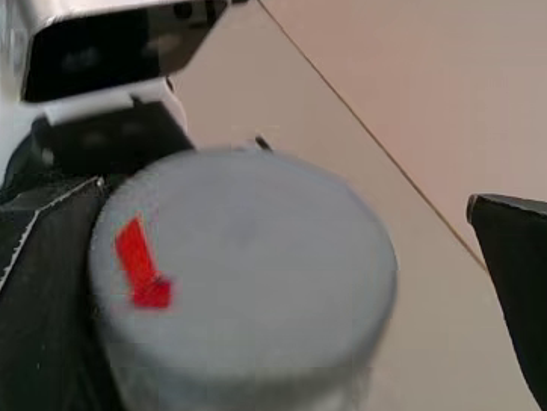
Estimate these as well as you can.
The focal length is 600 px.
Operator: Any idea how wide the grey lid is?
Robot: Maybe 0.044 meters.
